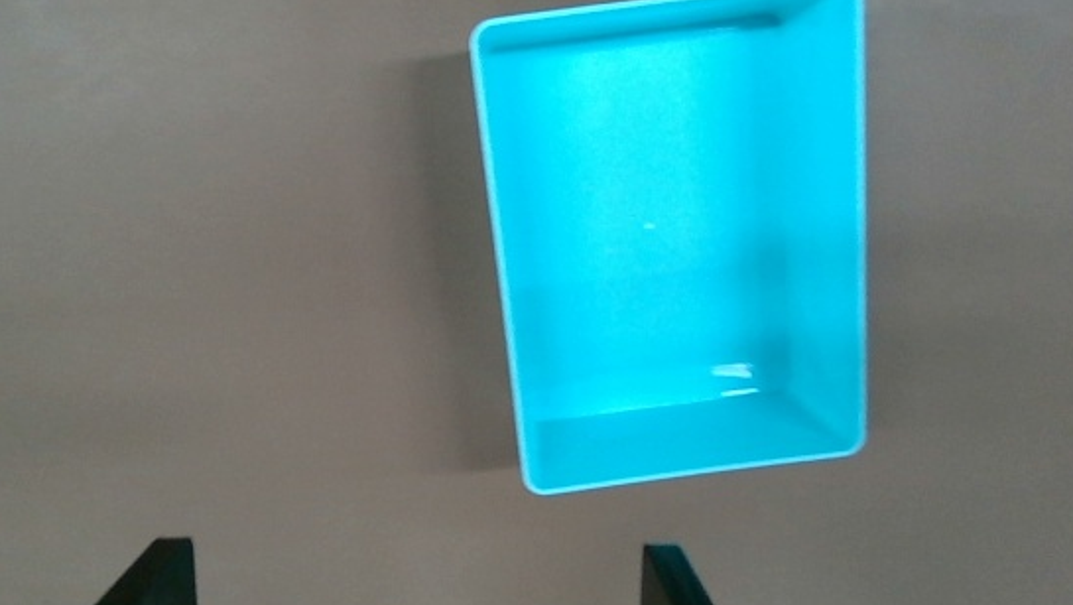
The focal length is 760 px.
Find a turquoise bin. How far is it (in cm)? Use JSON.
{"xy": [674, 140], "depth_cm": 57.9}
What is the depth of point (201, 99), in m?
0.568
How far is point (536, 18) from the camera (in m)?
0.460
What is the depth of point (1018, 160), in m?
0.588
